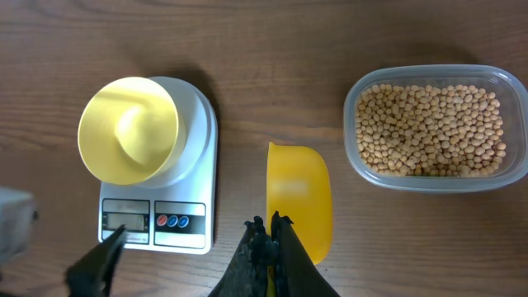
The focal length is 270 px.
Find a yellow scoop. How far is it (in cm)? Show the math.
Pixel: (298, 188)
Edges: (266, 203), (331, 203)
Apparent size = 331 - 266 = 65 px
Real size: about 2.8 cm
Distance = focal length * real size / apparent size = 270 * 2.8 / 65 = 11.6 cm
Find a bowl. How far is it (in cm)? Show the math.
Pixel: (488, 77)
Edges: (436, 65), (436, 192)
Apparent size = 192 - 65 = 127 px
Real size: about 12.1 cm
Distance = focal length * real size / apparent size = 270 * 12.1 / 127 = 25.7 cm
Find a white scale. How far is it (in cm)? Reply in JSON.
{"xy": [163, 207], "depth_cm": 33.0}
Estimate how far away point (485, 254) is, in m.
0.286
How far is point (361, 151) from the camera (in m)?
0.268
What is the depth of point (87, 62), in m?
0.410
